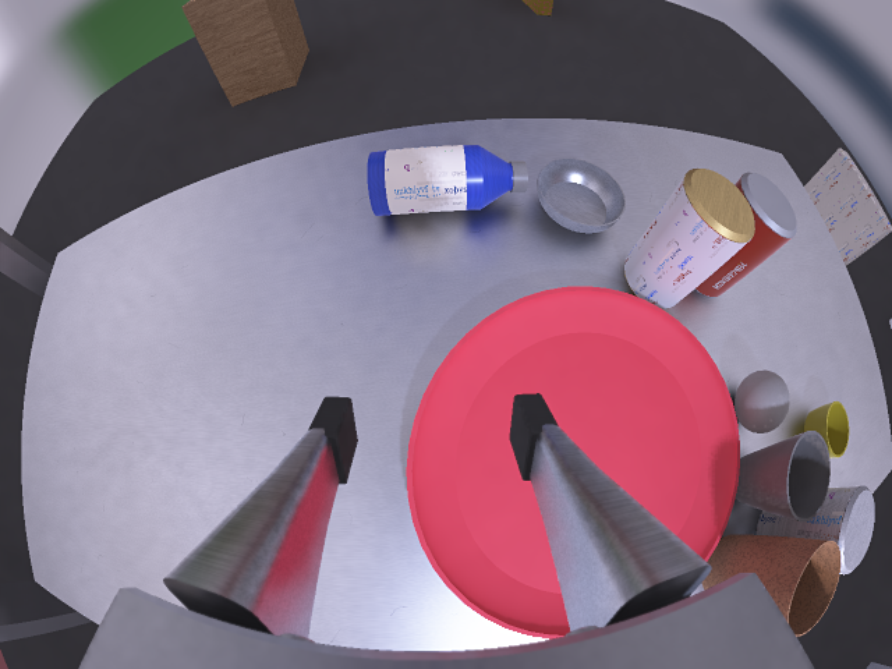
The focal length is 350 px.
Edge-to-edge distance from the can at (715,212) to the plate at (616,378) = 0.011 m
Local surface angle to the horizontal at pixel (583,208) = 0°
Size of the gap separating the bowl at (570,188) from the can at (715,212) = 0.026 m
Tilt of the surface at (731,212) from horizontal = 0°
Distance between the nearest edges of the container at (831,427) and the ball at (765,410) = 0.084 m
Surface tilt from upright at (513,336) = 66°
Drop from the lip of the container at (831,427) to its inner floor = 0.032 m
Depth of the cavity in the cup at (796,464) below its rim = 0.078 m
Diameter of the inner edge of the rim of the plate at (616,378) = 0.267 m
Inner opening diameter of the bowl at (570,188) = 0.084 m
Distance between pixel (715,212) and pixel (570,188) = 0.169 m
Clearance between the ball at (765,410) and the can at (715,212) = 0.095 m
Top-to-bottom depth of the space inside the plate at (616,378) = 0.018 m
